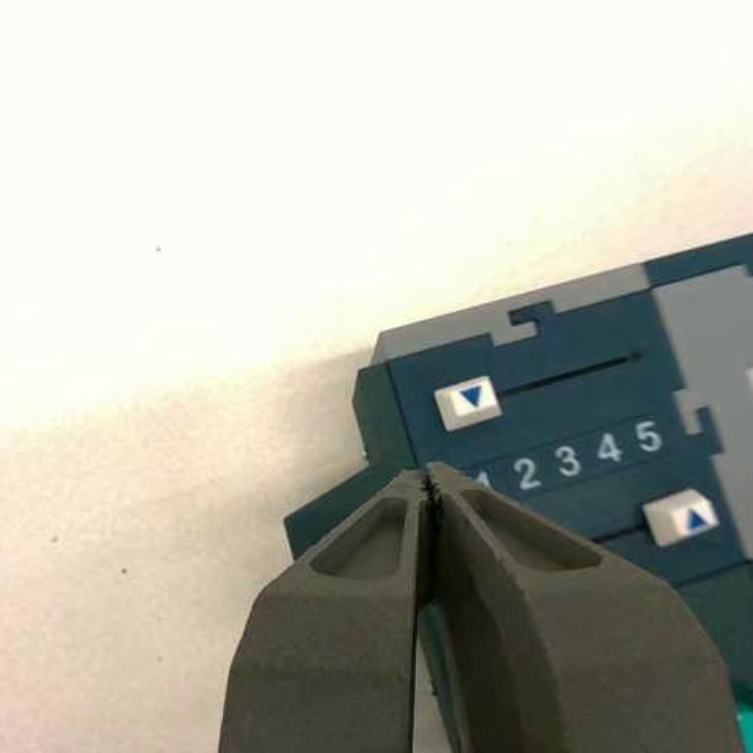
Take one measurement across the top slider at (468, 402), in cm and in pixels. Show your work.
Real size ≈ 1.9 cm
Edge pixels: (439, 412), (494, 394)
Size in pixels = sqrt((494 - 439)^2 + (412 - 394)^2) = 58 px
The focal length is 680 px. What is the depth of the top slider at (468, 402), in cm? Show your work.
Distance = focal length * real size / size in pixels = 680 * 1.9 / 58 = 22.3 cm
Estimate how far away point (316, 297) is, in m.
0.323
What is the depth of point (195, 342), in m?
0.316
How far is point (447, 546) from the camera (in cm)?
12.0
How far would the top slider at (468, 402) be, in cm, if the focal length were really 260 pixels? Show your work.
Distance = focal length * real size / size in pixels = 260 * 1.9 / 58 = 8.5 cm
